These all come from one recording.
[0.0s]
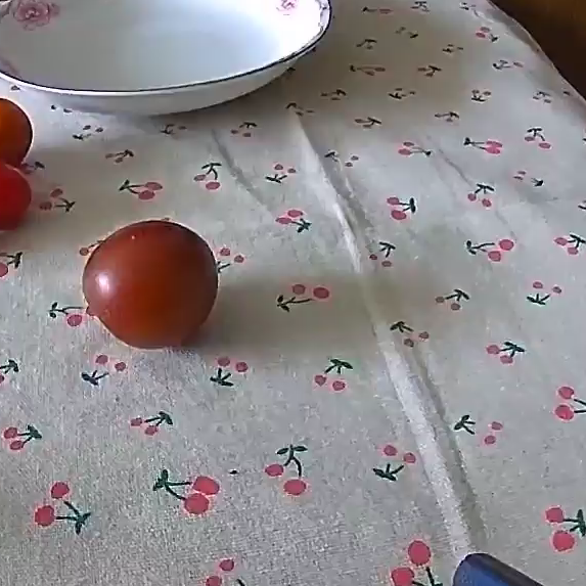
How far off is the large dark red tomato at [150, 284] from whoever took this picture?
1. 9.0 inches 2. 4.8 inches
1.
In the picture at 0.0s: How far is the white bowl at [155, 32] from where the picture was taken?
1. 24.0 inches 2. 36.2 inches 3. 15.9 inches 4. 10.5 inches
3.
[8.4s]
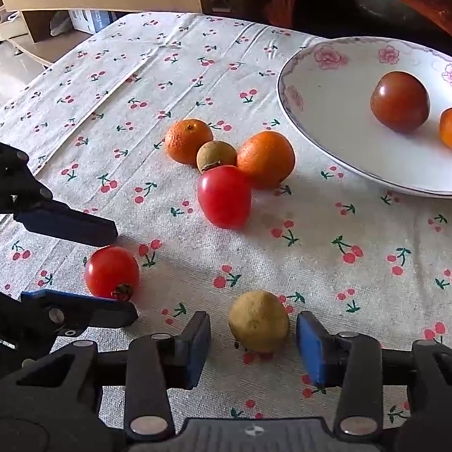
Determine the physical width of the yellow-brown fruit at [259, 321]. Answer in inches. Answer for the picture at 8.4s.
1.0 inches.
